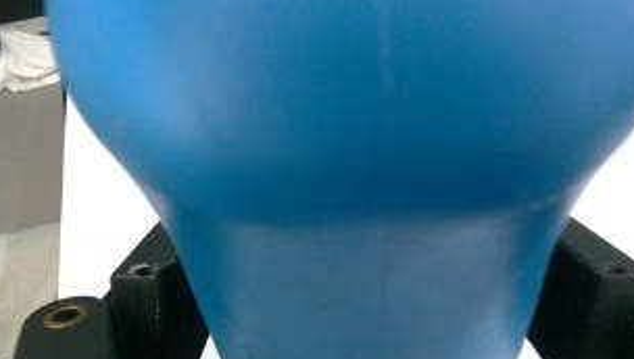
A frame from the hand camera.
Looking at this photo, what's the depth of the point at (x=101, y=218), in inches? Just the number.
10
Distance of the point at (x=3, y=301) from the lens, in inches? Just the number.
15
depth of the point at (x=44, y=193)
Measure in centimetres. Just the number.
127
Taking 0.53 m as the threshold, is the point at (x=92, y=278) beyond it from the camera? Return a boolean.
false
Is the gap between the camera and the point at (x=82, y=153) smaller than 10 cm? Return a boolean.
false
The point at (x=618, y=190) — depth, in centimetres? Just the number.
22
